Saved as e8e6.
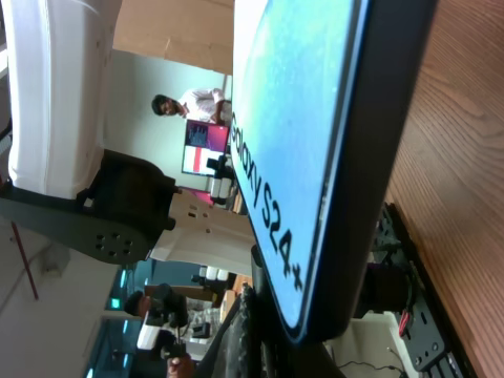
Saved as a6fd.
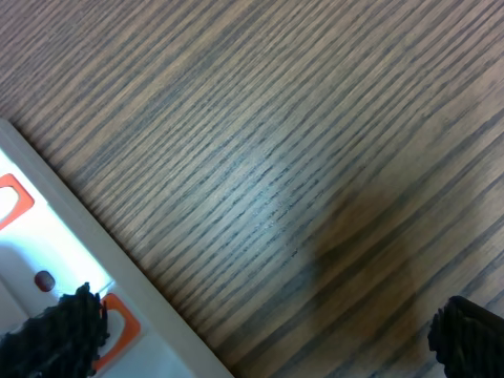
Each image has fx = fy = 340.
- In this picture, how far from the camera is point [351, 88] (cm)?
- The depth is 11.6 centimeters.
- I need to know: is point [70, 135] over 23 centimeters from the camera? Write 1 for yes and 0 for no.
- 0
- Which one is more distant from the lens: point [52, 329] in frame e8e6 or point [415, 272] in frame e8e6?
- Point [52, 329] in frame e8e6 is more distant.
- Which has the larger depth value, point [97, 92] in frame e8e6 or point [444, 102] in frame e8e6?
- Point [444, 102] in frame e8e6 sits farther back.
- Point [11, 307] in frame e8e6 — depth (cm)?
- The depth is 492.8 centimeters.
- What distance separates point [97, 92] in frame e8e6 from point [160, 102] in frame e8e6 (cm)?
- I get 424.9 centimeters.
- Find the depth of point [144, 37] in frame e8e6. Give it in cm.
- About 88.3 centimeters.
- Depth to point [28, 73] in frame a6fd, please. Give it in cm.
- Maybe 14.2 centimeters.
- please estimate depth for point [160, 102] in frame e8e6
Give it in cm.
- About 427.2 centimeters from the camera.
